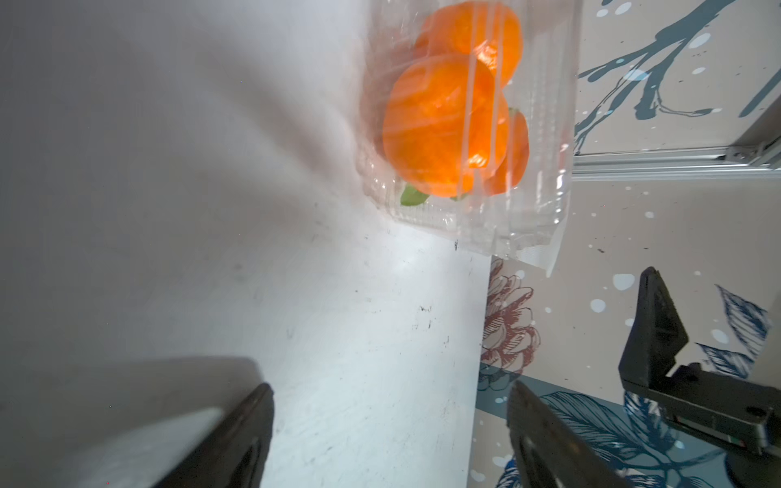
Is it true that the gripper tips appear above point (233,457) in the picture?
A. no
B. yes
B. yes
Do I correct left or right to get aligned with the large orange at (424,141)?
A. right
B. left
A. right
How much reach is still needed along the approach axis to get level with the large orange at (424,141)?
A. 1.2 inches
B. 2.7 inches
B. 2.7 inches
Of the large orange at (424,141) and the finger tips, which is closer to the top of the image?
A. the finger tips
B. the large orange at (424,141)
B. the large orange at (424,141)
